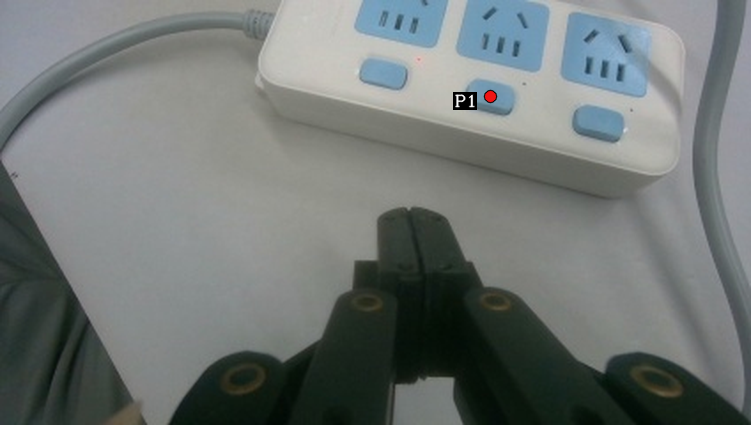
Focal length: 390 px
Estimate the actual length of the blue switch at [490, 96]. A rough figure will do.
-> 18 mm
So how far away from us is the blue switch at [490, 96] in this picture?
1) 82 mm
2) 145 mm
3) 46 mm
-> 2
